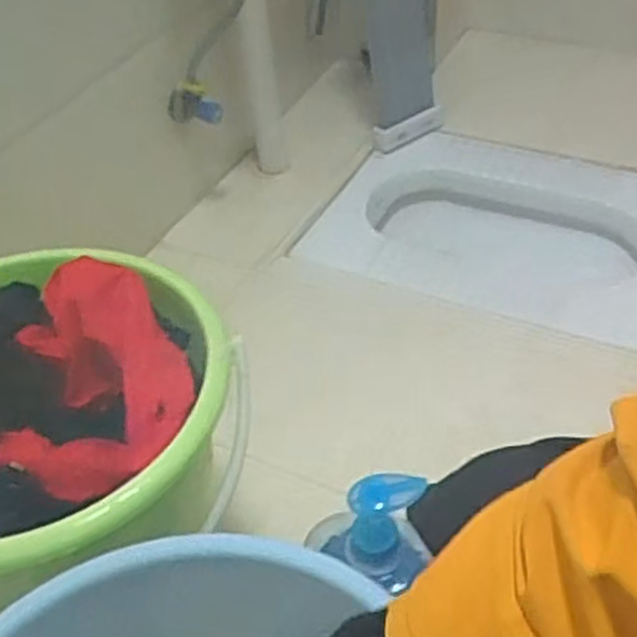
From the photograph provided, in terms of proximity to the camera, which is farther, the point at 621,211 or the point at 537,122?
the point at 537,122

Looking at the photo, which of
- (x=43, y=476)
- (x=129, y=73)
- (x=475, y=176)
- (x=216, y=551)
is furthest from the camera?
(x=475, y=176)

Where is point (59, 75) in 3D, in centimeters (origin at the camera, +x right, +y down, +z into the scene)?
(-34.4, -32.4, 107.4)

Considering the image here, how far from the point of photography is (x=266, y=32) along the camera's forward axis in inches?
49.99

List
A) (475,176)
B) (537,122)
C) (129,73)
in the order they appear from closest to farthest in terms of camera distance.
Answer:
1. (129,73)
2. (475,176)
3. (537,122)

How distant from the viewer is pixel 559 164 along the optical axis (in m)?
1.281

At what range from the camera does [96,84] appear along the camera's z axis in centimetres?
110.4

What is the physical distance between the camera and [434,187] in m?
1.318

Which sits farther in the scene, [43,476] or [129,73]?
[129,73]

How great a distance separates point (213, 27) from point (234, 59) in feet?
0.259

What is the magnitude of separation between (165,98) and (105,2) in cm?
17.2

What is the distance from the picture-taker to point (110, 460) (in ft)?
1.839

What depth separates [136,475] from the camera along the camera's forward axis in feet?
1.814

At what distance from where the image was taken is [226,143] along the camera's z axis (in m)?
1.273

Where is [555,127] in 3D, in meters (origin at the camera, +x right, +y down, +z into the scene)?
(0.451, -0.363, 1.532)

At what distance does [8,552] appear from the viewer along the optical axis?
524mm

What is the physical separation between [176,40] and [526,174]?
0.575 metres

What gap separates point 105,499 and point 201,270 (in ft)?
2.259

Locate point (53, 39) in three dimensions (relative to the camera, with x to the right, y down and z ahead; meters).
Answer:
(-0.341, -0.359, 1.040)

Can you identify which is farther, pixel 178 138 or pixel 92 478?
pixel 178 138

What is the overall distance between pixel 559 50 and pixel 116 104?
82.2 cm

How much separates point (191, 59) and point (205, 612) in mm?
776

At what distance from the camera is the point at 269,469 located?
911 mm
